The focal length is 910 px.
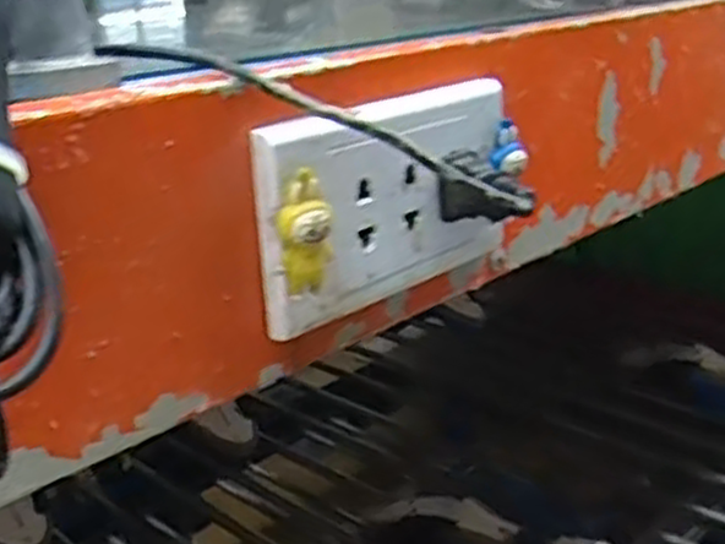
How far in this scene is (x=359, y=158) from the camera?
0.30 m

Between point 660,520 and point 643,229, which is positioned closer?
point 660,520

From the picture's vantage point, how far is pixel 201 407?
0.29m

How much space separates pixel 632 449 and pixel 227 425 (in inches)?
18.85

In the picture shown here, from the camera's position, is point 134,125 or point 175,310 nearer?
point 134,125

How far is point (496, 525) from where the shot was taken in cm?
80.3

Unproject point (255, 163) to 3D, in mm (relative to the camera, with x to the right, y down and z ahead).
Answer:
(-33, -33, 278)

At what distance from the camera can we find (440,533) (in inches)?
32.39

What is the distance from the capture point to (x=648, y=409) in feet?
3.63

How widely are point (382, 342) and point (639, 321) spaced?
0.42 metres

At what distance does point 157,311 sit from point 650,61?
30.0cm

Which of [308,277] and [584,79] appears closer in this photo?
[308,277]

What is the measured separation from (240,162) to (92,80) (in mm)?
51

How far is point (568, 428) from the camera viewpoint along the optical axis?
3.687 feet

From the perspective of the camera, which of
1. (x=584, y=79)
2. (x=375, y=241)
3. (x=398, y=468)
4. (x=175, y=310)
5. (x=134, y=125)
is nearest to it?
(x=134, y=125)

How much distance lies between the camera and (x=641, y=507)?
1.07 metres

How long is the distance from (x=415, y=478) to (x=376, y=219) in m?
0.96

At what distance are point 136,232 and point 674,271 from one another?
1.26m

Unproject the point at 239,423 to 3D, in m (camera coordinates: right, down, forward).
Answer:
(-0.145, 0.178, 1.076)

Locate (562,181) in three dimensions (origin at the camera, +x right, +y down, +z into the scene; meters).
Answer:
(0.092, -0.041, 0.415)

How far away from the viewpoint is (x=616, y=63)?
427 mm

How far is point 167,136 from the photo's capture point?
0.25 meters

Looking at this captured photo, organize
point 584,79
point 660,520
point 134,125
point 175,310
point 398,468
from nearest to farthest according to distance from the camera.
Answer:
point 134,125 → point 175,310 → point 584,79 → point 660,520 → point 398,468
